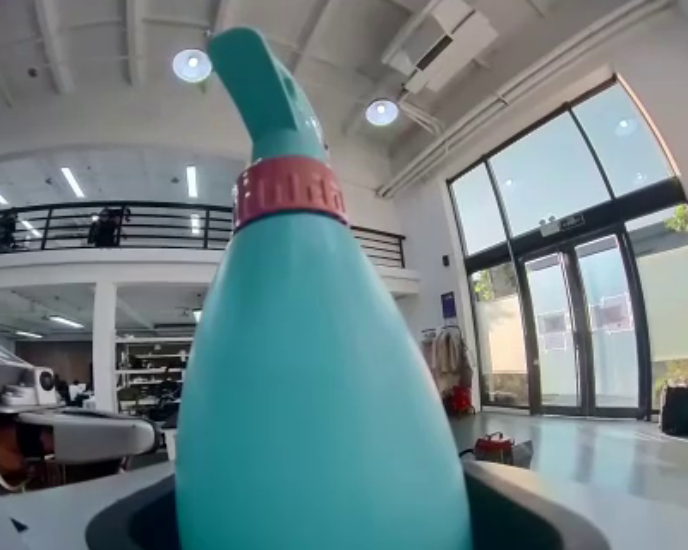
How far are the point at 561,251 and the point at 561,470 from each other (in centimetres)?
267.7

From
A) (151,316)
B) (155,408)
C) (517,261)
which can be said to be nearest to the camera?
(155,408)

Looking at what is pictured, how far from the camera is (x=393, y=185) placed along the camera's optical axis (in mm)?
5132

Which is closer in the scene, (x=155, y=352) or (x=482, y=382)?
(x=482, y=382)

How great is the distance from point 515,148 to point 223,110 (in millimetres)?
4674

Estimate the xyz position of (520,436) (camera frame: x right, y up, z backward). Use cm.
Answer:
(195.8, -164.6, -213.2)

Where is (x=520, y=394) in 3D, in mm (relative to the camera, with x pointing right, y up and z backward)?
(2592, -1615, -3051)

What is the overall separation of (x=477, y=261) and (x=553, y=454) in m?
3.020

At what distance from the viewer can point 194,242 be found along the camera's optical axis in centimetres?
350.7

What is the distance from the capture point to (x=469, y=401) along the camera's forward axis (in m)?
3.385

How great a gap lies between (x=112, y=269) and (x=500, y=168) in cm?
564.0

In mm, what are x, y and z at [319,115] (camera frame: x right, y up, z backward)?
(-433, 3019, -4718)

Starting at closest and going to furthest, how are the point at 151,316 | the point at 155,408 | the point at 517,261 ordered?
the point at 155,408 → the point at 517,261 → the point at 151,316

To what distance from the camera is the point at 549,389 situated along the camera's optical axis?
2702mm

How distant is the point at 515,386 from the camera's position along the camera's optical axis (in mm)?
3156

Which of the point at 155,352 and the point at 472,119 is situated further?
the point at 155,352

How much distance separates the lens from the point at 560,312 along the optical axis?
110.48 inches

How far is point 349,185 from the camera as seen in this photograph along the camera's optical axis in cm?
514.3

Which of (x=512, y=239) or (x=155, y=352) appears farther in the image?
(x=155, y=352)

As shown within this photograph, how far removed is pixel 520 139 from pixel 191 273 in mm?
5051

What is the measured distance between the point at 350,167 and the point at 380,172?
2.219ft

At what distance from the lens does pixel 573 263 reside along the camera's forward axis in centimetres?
272.8

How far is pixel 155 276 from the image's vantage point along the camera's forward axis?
285.8 centimetres
